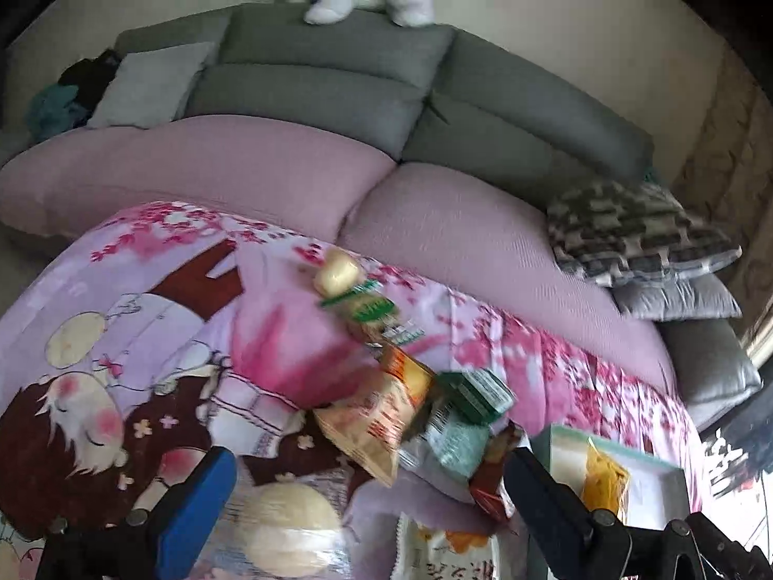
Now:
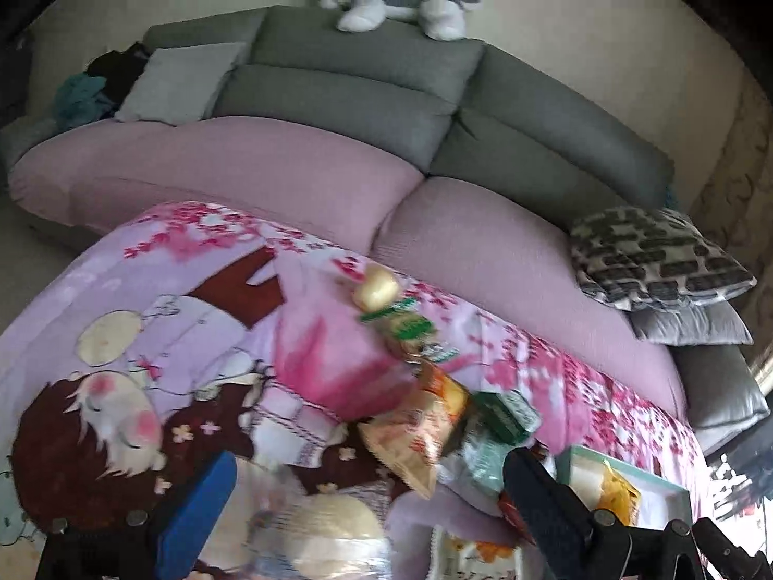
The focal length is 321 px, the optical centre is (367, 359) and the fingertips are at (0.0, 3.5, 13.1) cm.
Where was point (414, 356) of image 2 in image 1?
[375, 339]
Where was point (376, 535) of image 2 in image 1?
[331, 526]
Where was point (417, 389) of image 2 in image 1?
[377, 372]
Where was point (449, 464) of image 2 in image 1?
[412, 449]
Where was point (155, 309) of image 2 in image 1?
[117, 308]
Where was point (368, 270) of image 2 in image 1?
[328, 255]
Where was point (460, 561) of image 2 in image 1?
[429, 552]
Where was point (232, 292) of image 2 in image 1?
[192, 287]
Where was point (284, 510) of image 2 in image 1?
[235, 501]
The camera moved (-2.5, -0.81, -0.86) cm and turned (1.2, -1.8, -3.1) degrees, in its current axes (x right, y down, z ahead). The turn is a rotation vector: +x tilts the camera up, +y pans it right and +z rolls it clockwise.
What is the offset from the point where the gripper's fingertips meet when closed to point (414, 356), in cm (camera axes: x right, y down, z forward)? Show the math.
Match in image 1: (375, 339)
Lens distortion: small
Without the rotation = (375, 339) rotated by (-1.2, 1.8, 3.1) degrees = (386, 346)
Shift in x = 386 - 414 = -28 px
Pixels from centre = 386 - 367 = 19 px
Depth = (focal length × move right - pixels from centre × move ahead) / shift = (321 × (-2.5) - 19 × (-0.86)) / (-28) = (-802.5 - (-16.34)) / (-28) = -786.16 / (-28) = 28.1 cm
Right of the camera = (x - centre x) × depth / focal length = (414 - 367) × 28.1 / 321 = 4.1 cm
Down from the camera = (y - centre y) × depth / focal length = (356 - 359) × 28.1 / 321 = -0.3 cm
Offset = (right, down, depth) - fingertips = (4.1, -0.3, 28.1) - (0.0, 3.5, 13.1) = (4.1, -3.8, 15.0) cm
Is that point where the fingertips would close? no
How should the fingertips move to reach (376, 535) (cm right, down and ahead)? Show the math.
Match in image 1: (331, 526)
Lens distortion: too large to triangulate
Depth ≈ 15.9 cm
Right of the camera ≈ 0.5 cm
Down from the camera ≈ 9.8 cm
Offset = (right, down, depth) - fingertips = (0.5, 9.8, 15.9) - (0.0, 3.5, 13.1) = (0.5, 6.3, 2.8) cm
Is that point where the fingertips would close? no
